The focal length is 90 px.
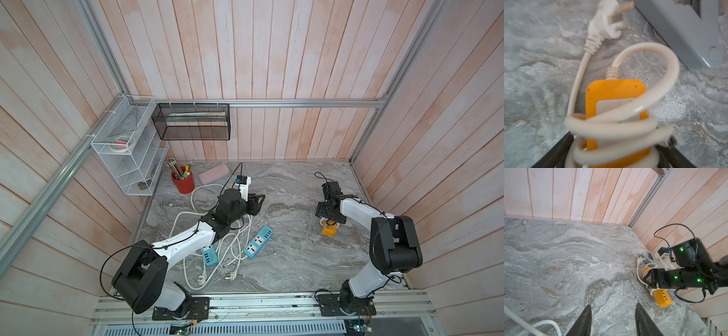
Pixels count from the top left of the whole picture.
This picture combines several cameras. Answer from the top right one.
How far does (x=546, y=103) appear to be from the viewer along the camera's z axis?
0.371ft

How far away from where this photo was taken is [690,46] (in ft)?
0.367

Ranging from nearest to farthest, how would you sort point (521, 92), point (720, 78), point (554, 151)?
1. point (554, 151)
2. point (521, 92)
3. point (720, 78)

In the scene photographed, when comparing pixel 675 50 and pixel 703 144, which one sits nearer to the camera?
pixel 675 50

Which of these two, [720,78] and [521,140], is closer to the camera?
[521,140]

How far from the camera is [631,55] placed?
125 mm

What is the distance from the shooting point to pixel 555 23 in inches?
4.34

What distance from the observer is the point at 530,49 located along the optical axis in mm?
108

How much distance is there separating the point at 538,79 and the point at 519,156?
0.090m

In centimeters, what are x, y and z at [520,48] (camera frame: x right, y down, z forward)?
(-11.2, -3.9, 10.6)

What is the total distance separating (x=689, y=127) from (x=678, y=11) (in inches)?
5.78

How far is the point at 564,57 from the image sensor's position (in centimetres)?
11.3

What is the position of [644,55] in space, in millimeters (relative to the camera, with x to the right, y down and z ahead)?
(38, -36, 127)

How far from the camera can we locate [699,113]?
0.144 metres

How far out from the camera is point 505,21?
0.103 m

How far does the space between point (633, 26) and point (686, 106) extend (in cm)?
13.1

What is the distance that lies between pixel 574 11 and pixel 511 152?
0.580ft
